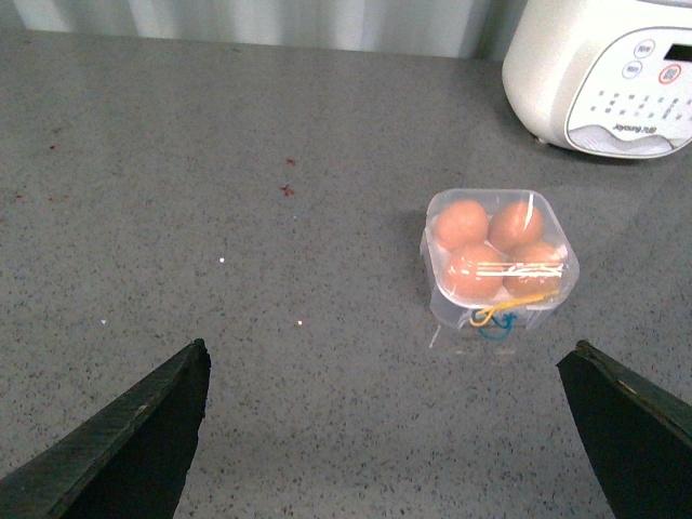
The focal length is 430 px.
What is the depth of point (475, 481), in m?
0.260
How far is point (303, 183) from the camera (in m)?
0.438
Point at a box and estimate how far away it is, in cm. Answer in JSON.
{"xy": [524, 273], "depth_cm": 30.1}
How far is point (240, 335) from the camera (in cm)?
31.5
